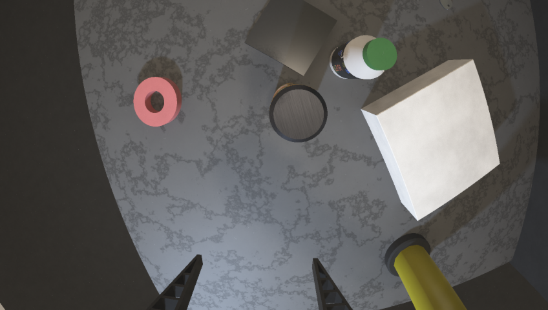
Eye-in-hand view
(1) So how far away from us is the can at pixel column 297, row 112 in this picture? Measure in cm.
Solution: About 23.1 cm.
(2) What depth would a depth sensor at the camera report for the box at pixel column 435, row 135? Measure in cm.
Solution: Around 30.3 cm.
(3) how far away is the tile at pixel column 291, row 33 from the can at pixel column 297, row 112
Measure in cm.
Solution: About 15.5 cm.
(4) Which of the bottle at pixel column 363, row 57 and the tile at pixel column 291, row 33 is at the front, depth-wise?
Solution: The nearer one is the bottle.
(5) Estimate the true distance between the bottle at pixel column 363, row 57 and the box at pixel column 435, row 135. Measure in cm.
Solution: Straight line: 16.4 cm.
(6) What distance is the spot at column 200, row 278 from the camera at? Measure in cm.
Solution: About 45.3 cm from the camera.
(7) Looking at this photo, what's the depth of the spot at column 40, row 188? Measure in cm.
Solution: Roughly 129.7 cm from the viewpoint.
